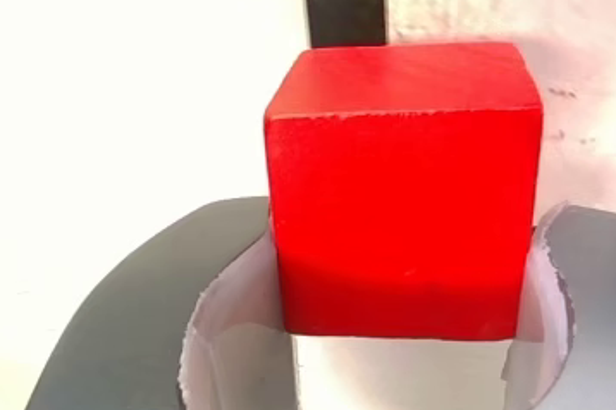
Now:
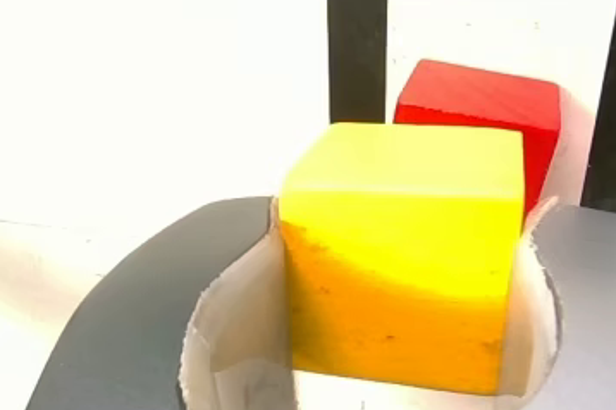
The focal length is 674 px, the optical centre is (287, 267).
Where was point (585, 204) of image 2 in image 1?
out of view
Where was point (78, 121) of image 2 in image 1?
out of view
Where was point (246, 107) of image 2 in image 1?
[203, 112]
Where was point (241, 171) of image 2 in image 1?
[205, 193]
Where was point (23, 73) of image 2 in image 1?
out of view
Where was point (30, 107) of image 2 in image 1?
out of view
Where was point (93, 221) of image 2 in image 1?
[27, 269]
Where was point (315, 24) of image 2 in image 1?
out of view
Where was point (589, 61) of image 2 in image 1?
out of view
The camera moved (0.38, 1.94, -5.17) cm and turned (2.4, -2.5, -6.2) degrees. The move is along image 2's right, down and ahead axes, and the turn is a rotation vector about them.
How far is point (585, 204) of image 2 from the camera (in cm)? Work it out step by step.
Same point in image 1: out of view, so can't triangulate
Depth ≈ 20.6 cm
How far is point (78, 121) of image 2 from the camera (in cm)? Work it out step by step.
Same point in image 1: out of view, so can't triangulate
Depth ≈ 24.7 cm
